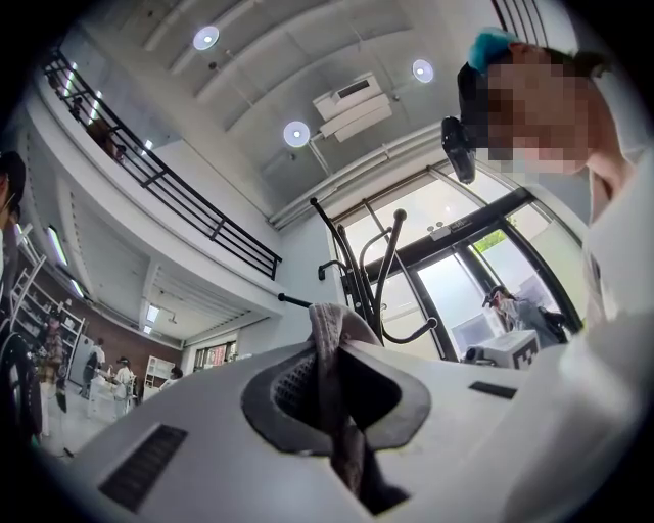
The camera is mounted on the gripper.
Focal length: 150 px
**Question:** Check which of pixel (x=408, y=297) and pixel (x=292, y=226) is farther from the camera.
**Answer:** pixel (x=292, y=226)

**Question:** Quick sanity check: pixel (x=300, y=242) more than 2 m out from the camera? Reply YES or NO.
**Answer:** YES

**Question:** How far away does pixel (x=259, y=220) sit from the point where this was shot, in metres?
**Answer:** around 3.30 m

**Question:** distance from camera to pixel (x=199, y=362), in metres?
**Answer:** around 3.32 m

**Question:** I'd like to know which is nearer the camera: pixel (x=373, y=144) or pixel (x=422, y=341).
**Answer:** pixel (x=422, y=341)

